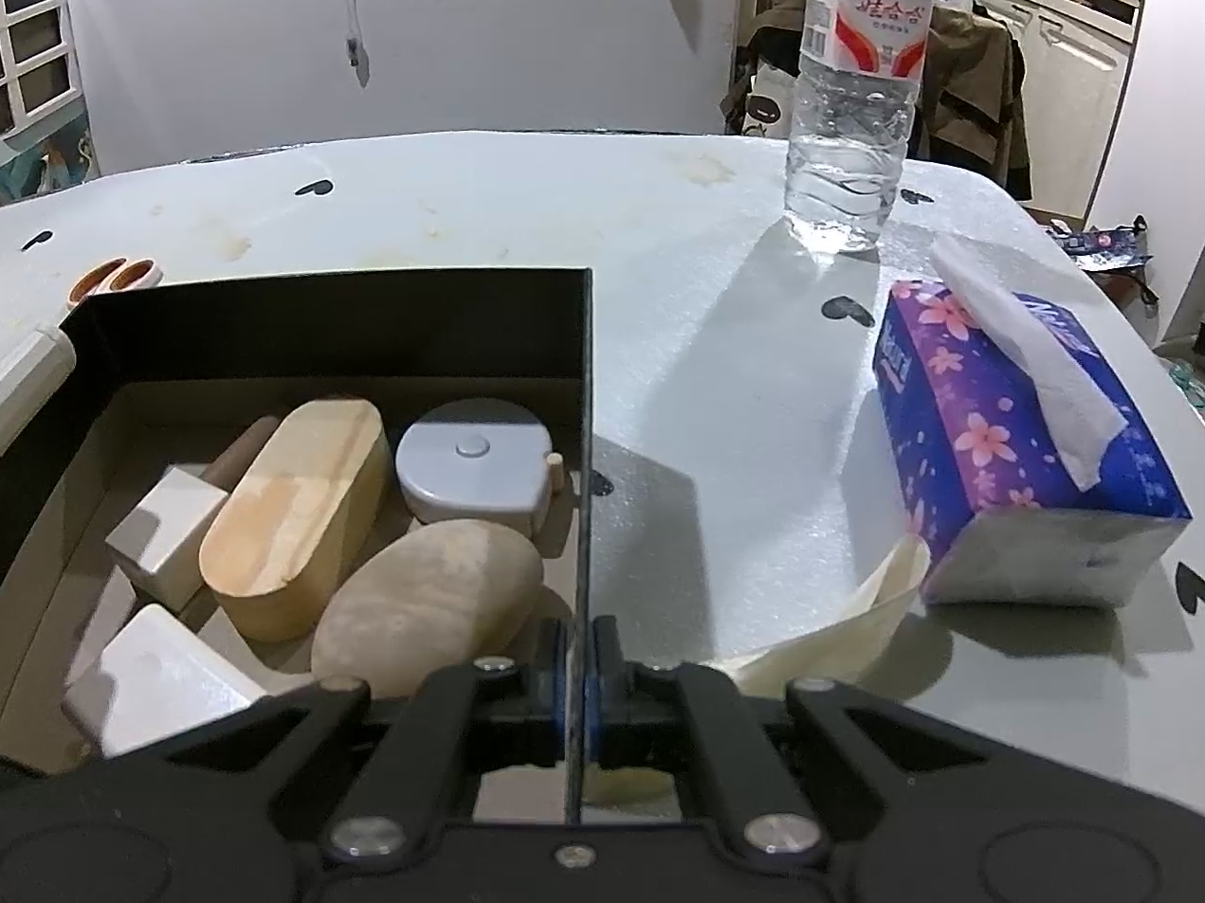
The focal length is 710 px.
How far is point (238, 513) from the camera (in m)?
0.199
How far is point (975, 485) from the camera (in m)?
0.176
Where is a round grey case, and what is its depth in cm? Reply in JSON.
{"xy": [472, 465], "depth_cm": 22.4}
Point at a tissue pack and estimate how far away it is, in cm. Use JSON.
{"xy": [1022, 456], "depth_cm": 17.7}
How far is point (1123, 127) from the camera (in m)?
1.180
